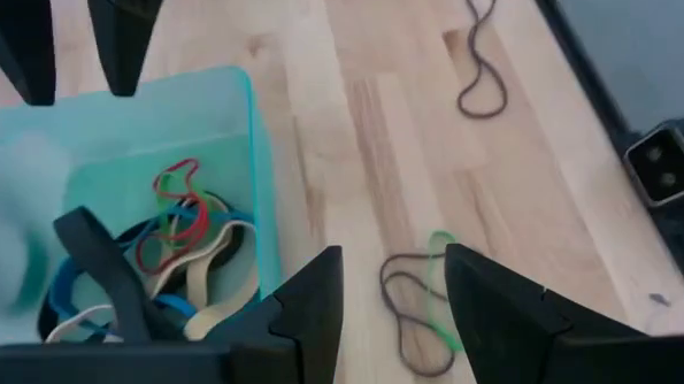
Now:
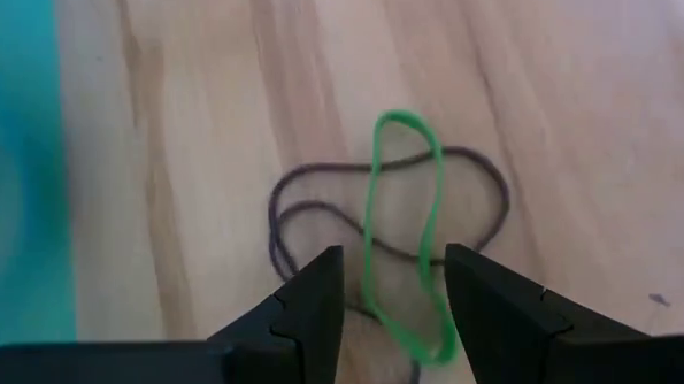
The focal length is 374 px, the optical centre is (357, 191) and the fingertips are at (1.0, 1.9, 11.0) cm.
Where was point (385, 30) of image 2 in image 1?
[432, 190]
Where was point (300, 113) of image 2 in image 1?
[393, 229]
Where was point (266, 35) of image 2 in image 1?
[374, 190]
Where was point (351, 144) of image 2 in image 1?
[417, 244]
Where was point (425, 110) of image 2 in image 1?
[453, 230]
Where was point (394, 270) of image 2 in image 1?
[441, 305]
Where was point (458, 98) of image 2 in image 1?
[468, 224]
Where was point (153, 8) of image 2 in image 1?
[319, 173]
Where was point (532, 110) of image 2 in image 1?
[504, 232]
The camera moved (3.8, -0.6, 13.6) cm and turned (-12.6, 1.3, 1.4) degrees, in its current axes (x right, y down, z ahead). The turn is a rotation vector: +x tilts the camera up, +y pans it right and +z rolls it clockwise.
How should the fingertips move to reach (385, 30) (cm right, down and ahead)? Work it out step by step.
Same point in image 1: (432, 190)
Lens distortion: small
With the camera's turn undone = (432, 190) rotated by (12.6, -1.3, -1.4) degrees = (424, 105)
Disparity in y = 105 - 30 = 75 px
Pixels from centre = 105 - 191 = -86 px
Depth = (focal length * move down - pixels from centre * move ahead) / disparity = (374 * (-0.6) - (-86) * 13.6) / 75 = (-224.4 - (-1169.6)) / 75 = 945.2 / 75 = 12.6 cm
Right of the camera = (x - centre x) * depth / focal length = (385 - 357) * 12.6 / 374 = 0.9 cm
Down from the camera = (y - centre y) * depth / focal length = (30 - 191) * 12.6 / 374 = -5.4 cm
From the fingertips = (right, down, depth) - fingertips = (0.9, -5.4, 12.6) - (1.0, 1.9, 11.0) = (-0.1, -7.3, 1.6) cm
Between the fingers? no
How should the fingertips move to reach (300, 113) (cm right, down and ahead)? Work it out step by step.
Same point in image 1: (393, 229)
Lens distortion: small
With the camera's turn undone = (393, 229) rotated by (12.6, -1.3, -1.4) degrees = (384, 146)
Disparity in x = 384 - 300 = 84 px
Pixels from centre = 384 - 357 = 27 px
Depth = (focal length * move right - pixels from centre * move ahead) / disparity = (374 * 3.8 - 27 * 13.6) / 84 = (1421.2 - 367.2) / 84 = 1054 / 84 = 12.5 cm
Right of the camera = (x - centre x) * depth / focal length = (300 - 357) * 12.5 / 374 = -1.9 cm
Down from the camera = (y - centre y) * depth / focal length = (113 - 191) * 12.5 / 374 = -2.6 cm
From the fingertips = (right, down, depth) - fingertips = (-1.9, -2.6, 12.5) - (1.0, 1.9, 11.0) = (-2.9, -4.5, 1.5) cm
Between the fingers? no
